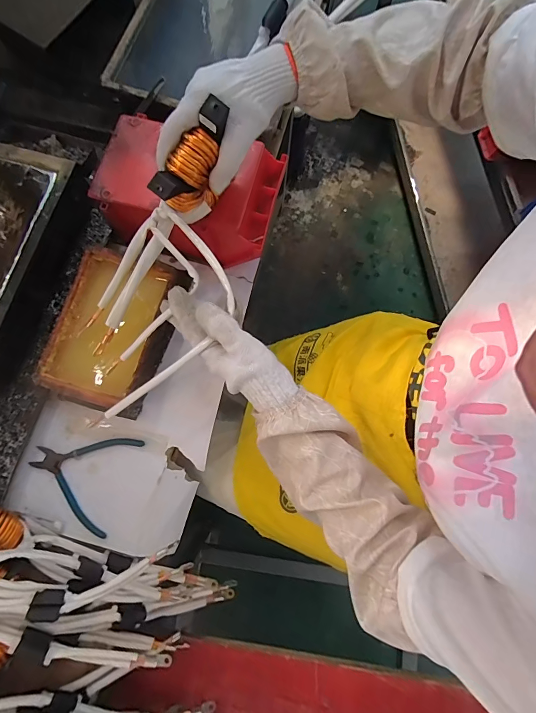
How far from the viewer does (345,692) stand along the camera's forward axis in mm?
530

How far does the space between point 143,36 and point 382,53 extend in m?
0.484

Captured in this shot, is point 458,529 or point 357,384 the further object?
point 357,384

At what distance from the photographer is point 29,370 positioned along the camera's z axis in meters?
0.523

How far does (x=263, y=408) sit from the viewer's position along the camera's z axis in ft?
1.215

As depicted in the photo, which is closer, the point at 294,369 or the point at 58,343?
the point at 58,343

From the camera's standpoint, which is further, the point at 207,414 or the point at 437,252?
the point at 437,252

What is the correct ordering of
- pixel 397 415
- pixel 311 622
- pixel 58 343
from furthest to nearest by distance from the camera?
pixel 311 622 > pixel 58 343 > pixel 397 415

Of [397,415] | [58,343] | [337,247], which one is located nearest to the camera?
[397,415]

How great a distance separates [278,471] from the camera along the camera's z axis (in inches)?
15.84

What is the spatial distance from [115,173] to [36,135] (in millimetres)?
203

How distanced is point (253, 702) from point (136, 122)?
2.670 ft

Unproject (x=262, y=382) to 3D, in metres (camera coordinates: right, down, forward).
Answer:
(-0.007, 0.024, 0.359)

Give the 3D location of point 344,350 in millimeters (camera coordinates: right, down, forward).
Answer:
(115, -12, 561)

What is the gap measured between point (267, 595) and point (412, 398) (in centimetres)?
106.0

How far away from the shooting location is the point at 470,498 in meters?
0.248

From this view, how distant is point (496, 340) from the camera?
0.832 feet

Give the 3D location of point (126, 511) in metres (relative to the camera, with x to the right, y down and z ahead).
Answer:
(-0.192, 0.208, 0.497)

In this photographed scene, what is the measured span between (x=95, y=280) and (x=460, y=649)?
1.744 feet

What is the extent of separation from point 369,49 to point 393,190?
4.212 ft

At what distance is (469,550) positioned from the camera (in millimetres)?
237

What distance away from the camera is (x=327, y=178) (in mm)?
1491

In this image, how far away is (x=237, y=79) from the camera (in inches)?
12.41
